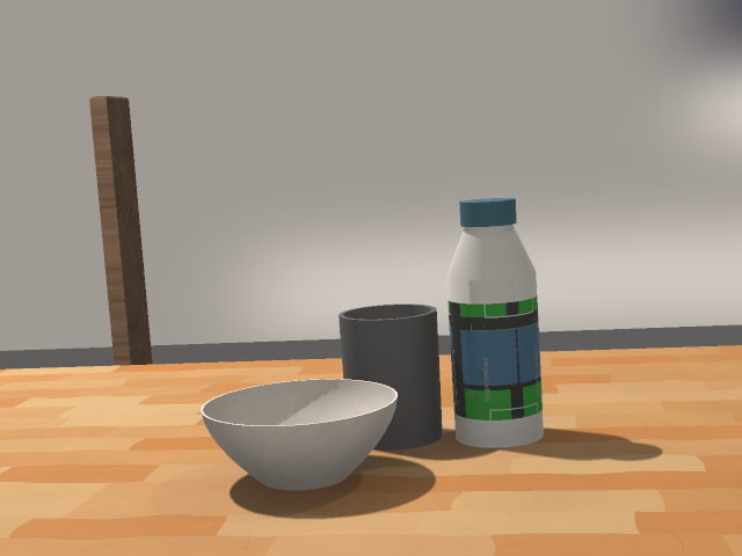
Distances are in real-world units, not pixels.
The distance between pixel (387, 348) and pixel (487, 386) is 5.6 cm.
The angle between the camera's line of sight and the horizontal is 7 deg.
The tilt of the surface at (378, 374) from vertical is 1 deg.
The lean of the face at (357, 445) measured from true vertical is 33 deg.
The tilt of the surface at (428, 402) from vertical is 1 deg.
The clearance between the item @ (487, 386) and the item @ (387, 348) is 0.7 cm.
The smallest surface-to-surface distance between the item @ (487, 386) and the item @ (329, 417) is 4.4 cm.
